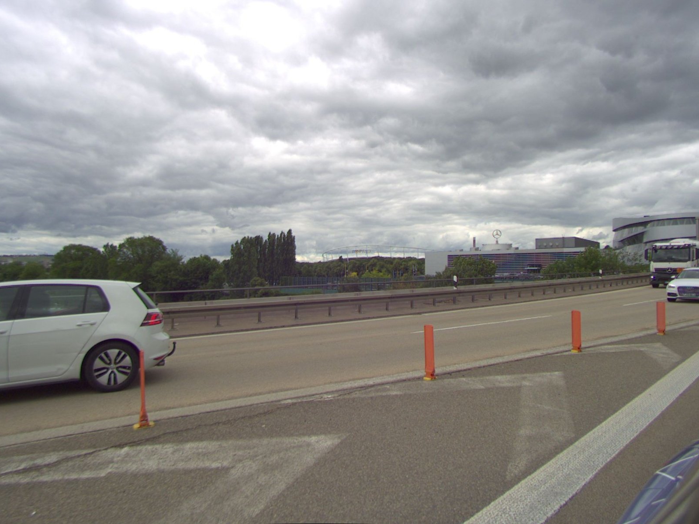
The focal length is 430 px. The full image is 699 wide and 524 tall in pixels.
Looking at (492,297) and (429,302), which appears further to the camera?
(492,297)

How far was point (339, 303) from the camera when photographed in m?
14.9

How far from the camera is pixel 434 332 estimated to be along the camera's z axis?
10392mm

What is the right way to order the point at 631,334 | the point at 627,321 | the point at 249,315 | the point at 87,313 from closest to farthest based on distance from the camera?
the point at 87,313, the point at 631,334, the point at 627,321, the point at 249,315

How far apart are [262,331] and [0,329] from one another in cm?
729

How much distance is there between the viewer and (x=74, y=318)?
5.16m

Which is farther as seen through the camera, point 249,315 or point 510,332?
point 249,315

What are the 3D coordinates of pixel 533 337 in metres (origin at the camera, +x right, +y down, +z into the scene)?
(3.76, 1.49, 9.19)

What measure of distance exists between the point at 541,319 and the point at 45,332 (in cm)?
1179

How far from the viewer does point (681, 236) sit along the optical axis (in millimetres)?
32771

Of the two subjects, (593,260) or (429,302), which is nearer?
(429,302)

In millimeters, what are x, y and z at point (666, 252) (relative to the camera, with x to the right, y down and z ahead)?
(21904, -674, 31618)

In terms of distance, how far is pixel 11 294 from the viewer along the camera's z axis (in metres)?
5.05

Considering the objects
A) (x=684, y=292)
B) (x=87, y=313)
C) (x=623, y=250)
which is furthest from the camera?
(x=623, y=250)

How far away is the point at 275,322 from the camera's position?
13.4 meters

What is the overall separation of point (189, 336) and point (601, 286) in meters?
27.1

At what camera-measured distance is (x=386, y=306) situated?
17326 millimetres

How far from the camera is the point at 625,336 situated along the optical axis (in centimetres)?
916

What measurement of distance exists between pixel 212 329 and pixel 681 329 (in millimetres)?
11382

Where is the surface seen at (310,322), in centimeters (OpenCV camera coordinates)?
(-124, 183, 1371)

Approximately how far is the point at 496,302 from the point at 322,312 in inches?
328

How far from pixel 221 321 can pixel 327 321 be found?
134 inches

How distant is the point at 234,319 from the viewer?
1386 cm
